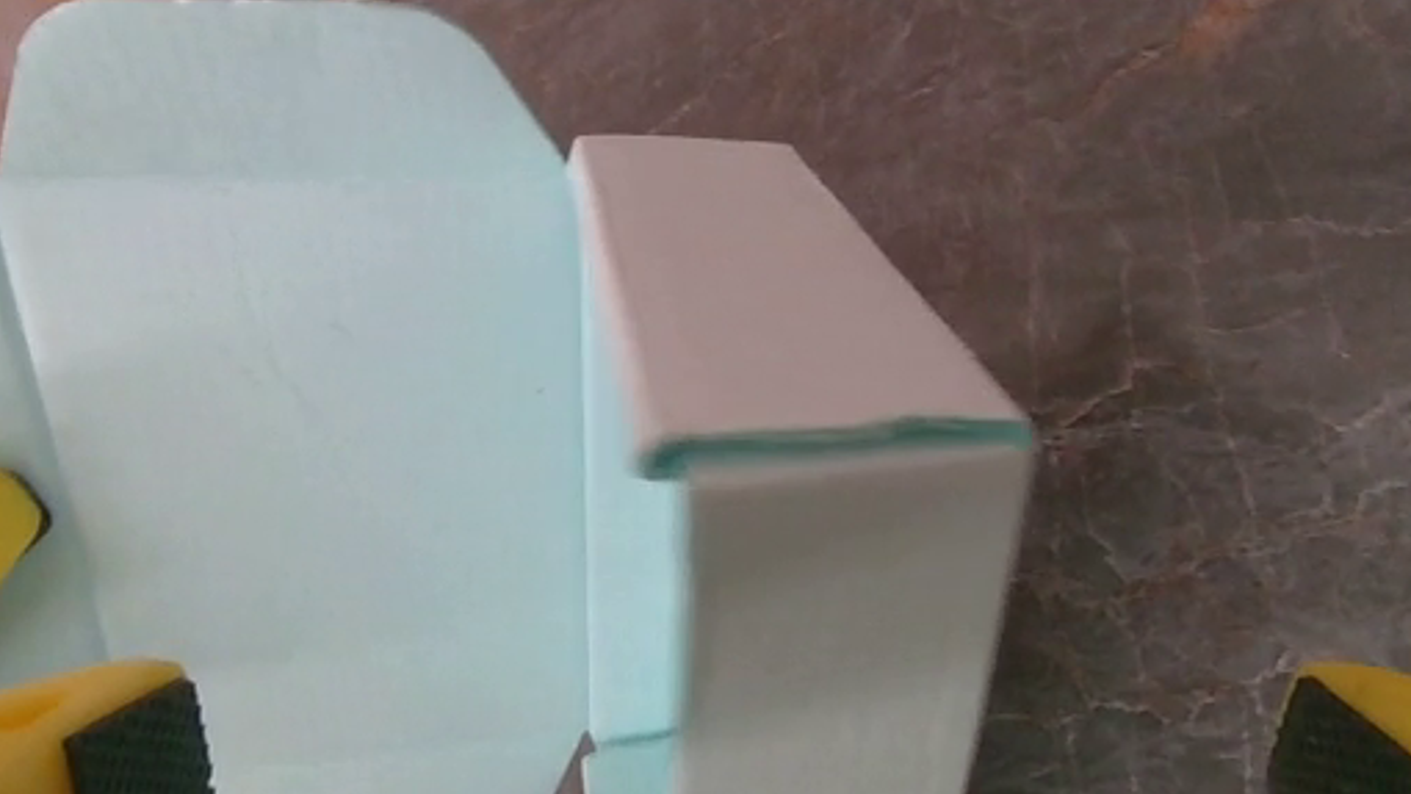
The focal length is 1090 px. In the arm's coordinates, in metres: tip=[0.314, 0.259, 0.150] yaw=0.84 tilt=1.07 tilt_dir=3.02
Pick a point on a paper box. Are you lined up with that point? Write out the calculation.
Paper box: pixel (480, 449)
Where the gripper would land if it went straight down: (1309, 700)
Error right in the picture ≈ -0.117 m
Error up in the picture ≈ 0.047 m
Picture right, in the arm's axes = (cos(yaw), sin(yaw)) = (cos(0.84), sin(0.84)) = (0.667, 0.745)
Picture up, in the arm's axes = (-sin(yaw), cos(yaw)) = (-0.745, 0.667)
Move = error right · picture right + error up · picture up = -0.117 · (0.667, 0.745) + 0.047 · (-0.745, 0.667) = (-0.113, -0.056) m
Goal = tip + move = (0.314, 0.259) + (-0.113, -0.056) = (0.201, 0.203) m
Length of the move = √((-0.113)² + (-0.056)²) = 0.126 m
Lined up (within 0.02 m)? 0.126 ≥ 0.02, so no
